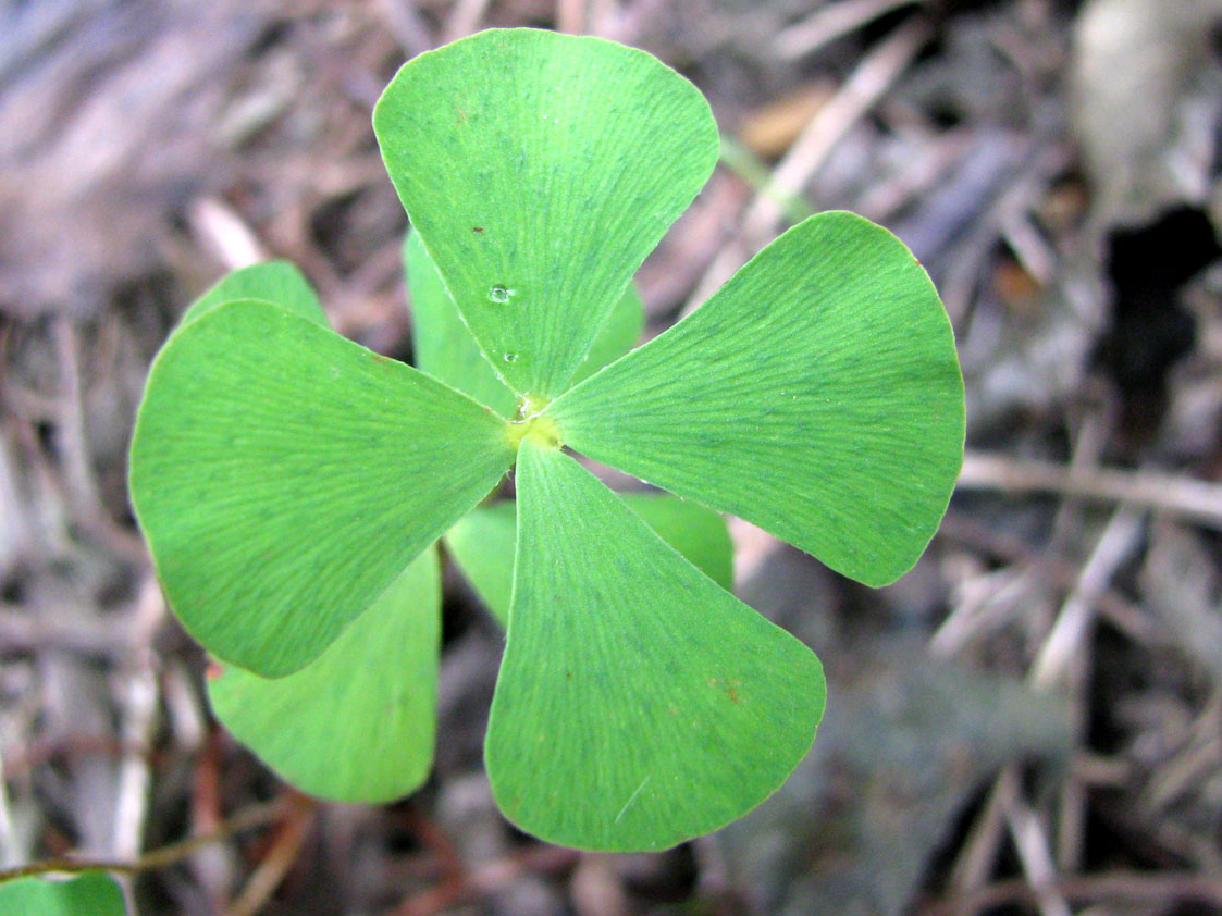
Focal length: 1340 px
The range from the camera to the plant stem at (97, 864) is 5.7 centimeters.
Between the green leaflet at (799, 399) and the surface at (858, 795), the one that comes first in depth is the green leaflet at (799, 399).
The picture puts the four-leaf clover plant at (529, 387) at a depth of 5.1 centimeters.
